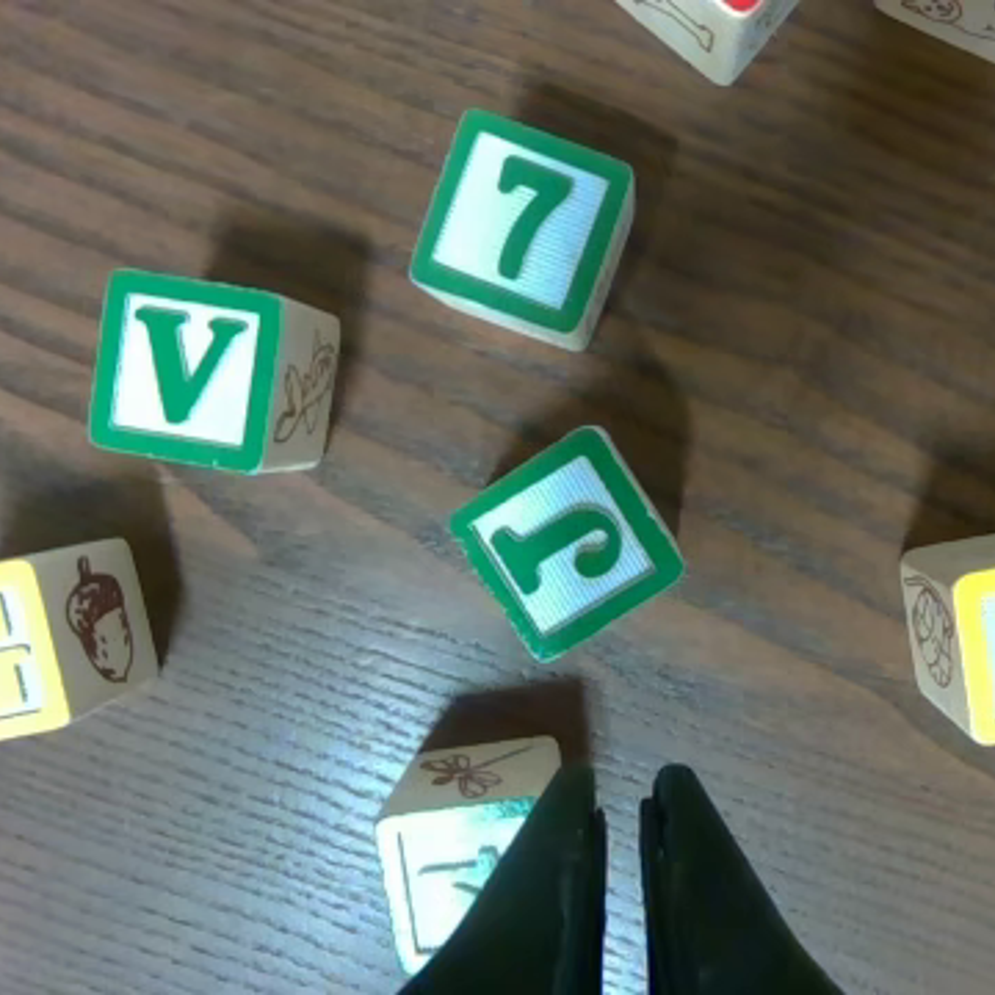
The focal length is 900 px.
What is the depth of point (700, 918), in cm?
6.3
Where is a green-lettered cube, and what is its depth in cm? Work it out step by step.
Location: (219, 355)
Opposite edges: (99, 356), (331, 394)
Size in the image = √((331 − 99)² + (394 − 356)²) = 235 px
Real size ≈ 3.9 cm
Depth = focal length × real size / size in the image = 900 × 3.9 / 235 = 14.9 cm
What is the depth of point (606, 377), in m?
0.178
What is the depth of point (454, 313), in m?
0.178
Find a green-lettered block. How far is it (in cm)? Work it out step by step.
Location: (565, 537)
Opposite edges: (519, 467), (616, 618)
Size in the image = √((616 − 519)² + (618 − 467)²) = 179 px
Real size ≈ 3.0 cm
Depth = focal length × real size / size in the image = 900 × 3.0 / 179 = 15.1 cm
